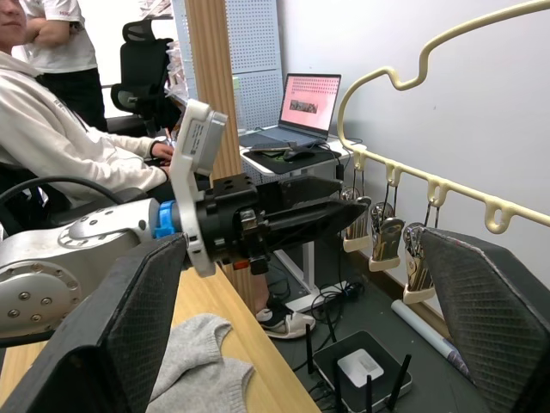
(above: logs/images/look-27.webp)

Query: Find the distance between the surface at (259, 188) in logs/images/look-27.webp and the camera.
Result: 24.0 cm.
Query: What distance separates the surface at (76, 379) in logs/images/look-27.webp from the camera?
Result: 5.7 cm.
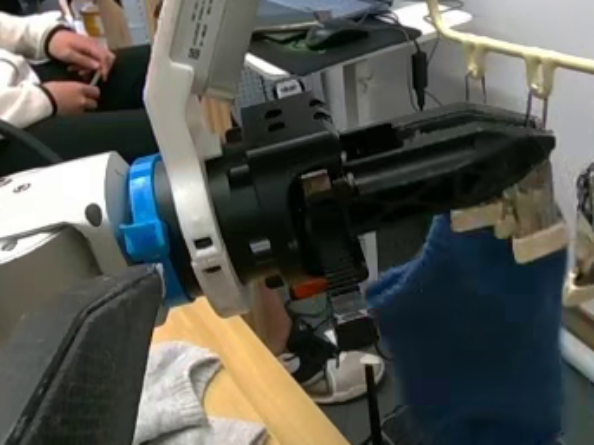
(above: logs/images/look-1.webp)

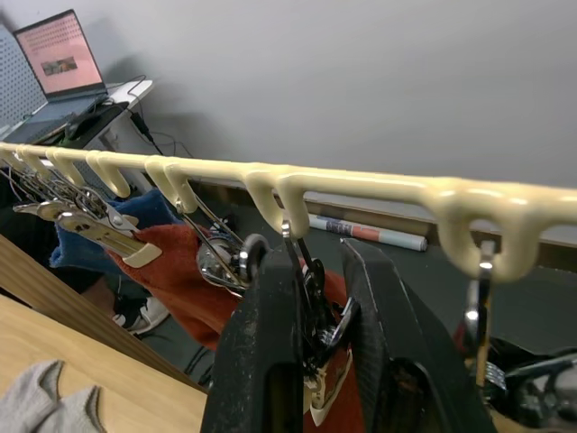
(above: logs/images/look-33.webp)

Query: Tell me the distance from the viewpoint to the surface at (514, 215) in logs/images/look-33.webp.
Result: 6.9 cm.
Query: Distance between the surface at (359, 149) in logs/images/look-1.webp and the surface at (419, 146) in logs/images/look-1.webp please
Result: 2.1 cm.
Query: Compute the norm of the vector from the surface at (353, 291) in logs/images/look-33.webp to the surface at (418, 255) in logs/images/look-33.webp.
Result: 107.8 cm.
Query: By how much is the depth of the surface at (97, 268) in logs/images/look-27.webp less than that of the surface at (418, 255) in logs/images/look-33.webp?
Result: 87.8 cm.
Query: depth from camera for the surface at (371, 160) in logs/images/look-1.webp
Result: 21.4 cm.
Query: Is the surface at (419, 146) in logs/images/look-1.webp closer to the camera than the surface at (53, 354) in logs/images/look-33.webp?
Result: Yes.
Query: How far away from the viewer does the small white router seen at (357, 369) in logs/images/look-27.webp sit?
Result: 102.9 cm.
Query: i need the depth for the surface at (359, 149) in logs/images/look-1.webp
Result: 22.2 cm.
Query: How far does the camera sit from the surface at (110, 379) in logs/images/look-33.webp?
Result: 32.2 cm.
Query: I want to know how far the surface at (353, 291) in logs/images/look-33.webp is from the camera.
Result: 8.3 cm.
